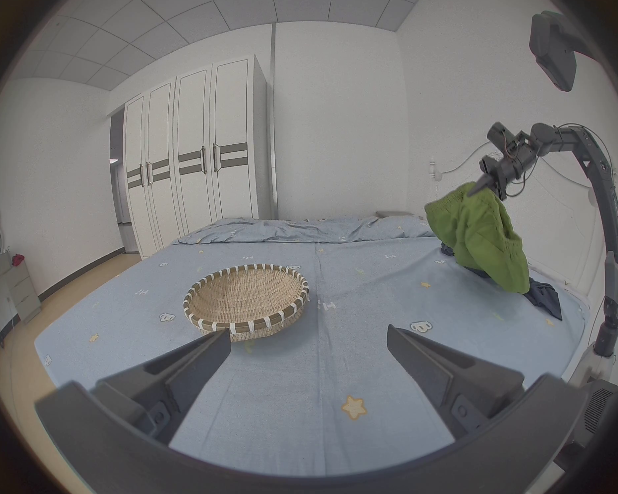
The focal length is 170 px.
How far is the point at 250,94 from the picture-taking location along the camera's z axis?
1061mm

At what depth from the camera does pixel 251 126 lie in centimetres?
116.1

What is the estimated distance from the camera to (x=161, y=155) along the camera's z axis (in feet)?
3.87

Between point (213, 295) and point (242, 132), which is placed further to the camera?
point (242, 132)

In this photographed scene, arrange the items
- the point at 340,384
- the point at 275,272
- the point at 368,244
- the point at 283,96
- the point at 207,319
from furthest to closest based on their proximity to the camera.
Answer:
1. the point at 283,96
2. the point at 368,244
3. the point at 275,272
4. the point at 207,319
5. the point at 340,384

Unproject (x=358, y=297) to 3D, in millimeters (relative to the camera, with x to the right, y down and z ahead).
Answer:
(133, 136, 441)

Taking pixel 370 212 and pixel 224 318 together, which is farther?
pixel 370 212

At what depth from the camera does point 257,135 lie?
4.251ft

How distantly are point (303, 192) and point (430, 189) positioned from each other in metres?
1.29

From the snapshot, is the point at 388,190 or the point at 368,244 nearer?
the point at 368,244

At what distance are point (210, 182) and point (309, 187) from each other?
3.312 feet

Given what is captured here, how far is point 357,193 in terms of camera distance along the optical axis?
1.85m

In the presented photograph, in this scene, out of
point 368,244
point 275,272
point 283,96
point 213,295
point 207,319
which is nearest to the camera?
point 207,319

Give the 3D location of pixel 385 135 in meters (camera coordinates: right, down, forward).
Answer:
(0.868, -1.261, 1.627)

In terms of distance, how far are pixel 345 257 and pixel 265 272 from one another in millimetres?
345

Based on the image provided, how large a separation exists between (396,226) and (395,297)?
649 mm

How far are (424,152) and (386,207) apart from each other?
745 mm

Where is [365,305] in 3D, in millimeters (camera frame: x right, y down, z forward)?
(141, 148, 410)

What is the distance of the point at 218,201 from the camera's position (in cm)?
136.1

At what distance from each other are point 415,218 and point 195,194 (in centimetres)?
180.0

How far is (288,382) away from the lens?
0.23 metres

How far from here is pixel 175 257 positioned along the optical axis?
732 mm

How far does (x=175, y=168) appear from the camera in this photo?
1.24 metres
